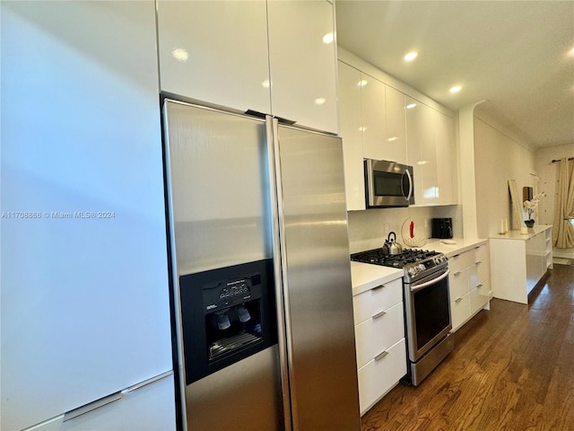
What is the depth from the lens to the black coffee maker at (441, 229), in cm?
363.1
